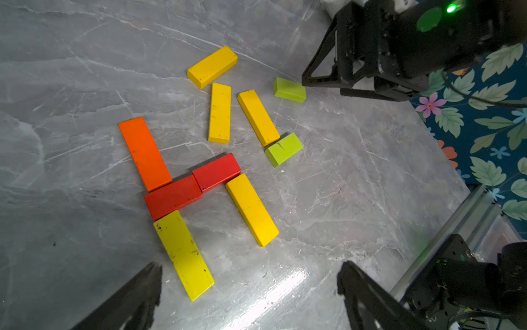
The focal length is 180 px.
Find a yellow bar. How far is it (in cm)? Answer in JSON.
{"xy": [196, 278], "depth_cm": 20.2}
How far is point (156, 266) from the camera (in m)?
0.089
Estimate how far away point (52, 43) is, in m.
0.244
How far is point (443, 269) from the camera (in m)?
0.304
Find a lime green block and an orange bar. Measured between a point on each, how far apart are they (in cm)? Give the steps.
Lime green block: at (289, 90), depth ≈ 34.1 cm
Orange bar: at (147, 157), depth ≈ 22.4 cm
Difference in the image plane ≈ 23.0 cm
Depth difference = 34.1 - 22.4 = 11.7 cm
Total distance = √(difference in the image plane² + depth difference²) = √(23.0² + 11.7²) = 25.8 cm
